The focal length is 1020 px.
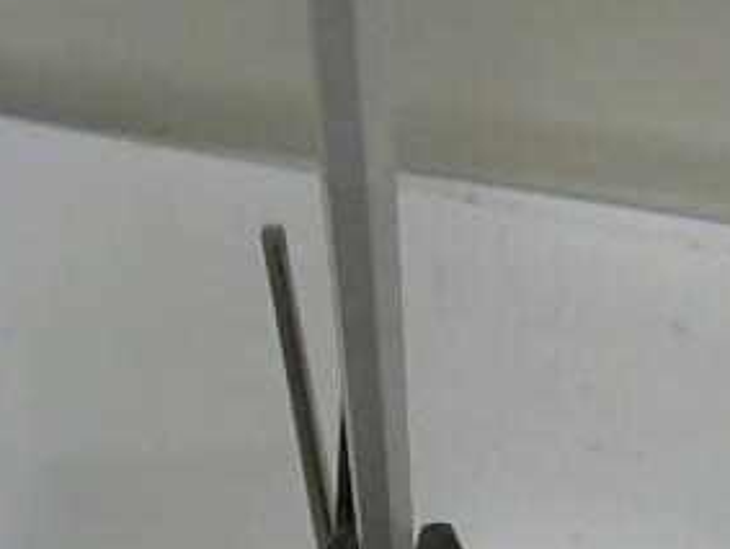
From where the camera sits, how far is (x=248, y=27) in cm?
34.9

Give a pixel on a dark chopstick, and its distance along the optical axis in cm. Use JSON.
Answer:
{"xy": [297, 385], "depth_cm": 35.4}

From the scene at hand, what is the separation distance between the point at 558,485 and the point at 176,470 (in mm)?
129

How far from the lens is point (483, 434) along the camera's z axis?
0.347 m

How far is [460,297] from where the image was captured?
36.9 cm

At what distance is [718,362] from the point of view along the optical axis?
0.359m

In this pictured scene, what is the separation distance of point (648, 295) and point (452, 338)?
0.245ft

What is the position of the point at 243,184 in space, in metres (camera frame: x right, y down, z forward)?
(-0.044, -0.032, 0.388)

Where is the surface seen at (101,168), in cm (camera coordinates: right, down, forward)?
(-9.6, -3.8, 39.0)

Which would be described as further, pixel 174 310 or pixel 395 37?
pixel 174 310

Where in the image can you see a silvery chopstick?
(357,181)

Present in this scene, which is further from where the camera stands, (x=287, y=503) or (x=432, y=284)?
(x=432, y=284)

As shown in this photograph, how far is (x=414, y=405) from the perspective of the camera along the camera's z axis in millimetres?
351

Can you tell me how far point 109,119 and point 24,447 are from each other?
0.136 m

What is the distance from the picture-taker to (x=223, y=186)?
1.271 ft

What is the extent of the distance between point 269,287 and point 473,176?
0.310ft

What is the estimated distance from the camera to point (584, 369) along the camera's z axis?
35.8cm

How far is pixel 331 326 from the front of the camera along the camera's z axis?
1.196ft

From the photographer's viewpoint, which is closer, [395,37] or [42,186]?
[395,37]
